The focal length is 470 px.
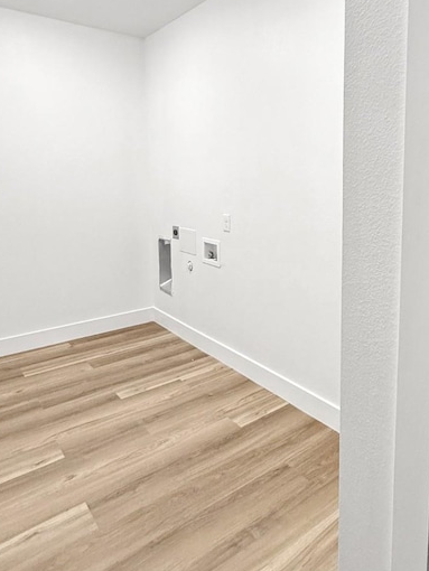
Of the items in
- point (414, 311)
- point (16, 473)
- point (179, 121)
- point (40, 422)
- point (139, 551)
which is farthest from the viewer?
point (179, 121)

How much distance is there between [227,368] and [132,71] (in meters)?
2.69

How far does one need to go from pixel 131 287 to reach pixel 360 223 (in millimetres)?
3683

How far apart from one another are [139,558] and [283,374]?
1.42m

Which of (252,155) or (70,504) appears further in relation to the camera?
(252,155)

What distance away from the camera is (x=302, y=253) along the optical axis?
8.74 feet

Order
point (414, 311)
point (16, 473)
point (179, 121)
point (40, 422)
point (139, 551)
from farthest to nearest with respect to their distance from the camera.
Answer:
point (179, 121) > point (40, 422) > point (16, 473) > point (139, 551) > point (414, 311)

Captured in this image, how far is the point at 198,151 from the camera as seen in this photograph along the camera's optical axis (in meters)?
3.57

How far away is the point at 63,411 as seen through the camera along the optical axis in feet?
9.79

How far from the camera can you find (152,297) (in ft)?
15.2

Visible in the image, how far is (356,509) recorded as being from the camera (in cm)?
110

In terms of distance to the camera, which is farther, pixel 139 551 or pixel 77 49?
pixel 77 49

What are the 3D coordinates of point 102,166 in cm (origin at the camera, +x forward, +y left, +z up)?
(420, 93, 102)

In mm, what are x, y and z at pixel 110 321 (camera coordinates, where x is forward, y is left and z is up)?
(4403, 916, -330)

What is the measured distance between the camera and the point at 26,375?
3.56 meters

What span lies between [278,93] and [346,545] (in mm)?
2344

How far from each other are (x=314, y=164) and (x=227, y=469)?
1622 millimetres

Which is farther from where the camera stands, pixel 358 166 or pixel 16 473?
pixel 16 473

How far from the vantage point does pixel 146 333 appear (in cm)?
433

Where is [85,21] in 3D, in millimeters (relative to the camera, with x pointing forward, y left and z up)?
(3835, 975, 2040)

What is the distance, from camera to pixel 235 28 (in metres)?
3.02

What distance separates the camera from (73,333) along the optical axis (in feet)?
13.9

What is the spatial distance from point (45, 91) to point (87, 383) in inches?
89.1
